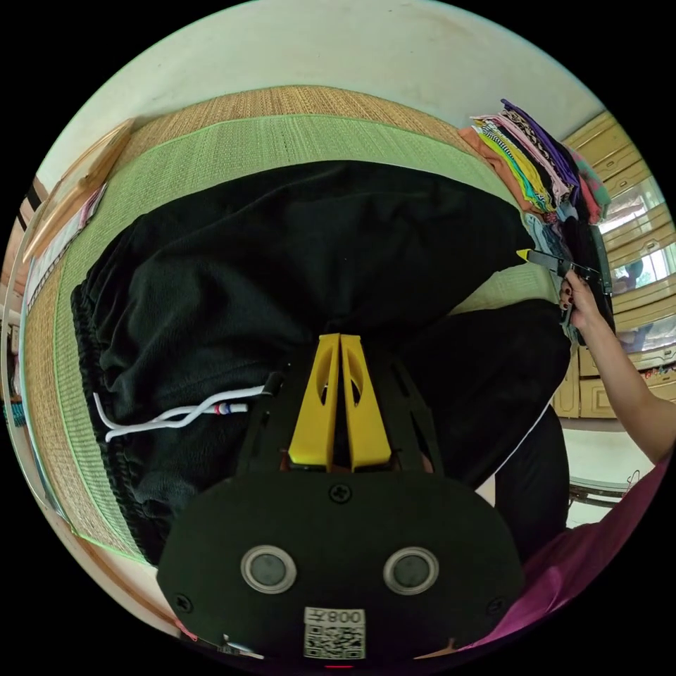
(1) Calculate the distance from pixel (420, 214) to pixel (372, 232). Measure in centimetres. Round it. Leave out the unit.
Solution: 11
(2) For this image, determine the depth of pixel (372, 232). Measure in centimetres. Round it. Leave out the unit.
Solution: 24
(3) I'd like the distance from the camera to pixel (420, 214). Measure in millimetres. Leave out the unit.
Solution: 268
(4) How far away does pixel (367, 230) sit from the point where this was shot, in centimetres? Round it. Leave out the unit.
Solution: 24
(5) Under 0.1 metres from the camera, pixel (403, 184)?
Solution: Nope
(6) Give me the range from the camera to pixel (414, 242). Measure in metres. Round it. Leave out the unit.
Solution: 0.26
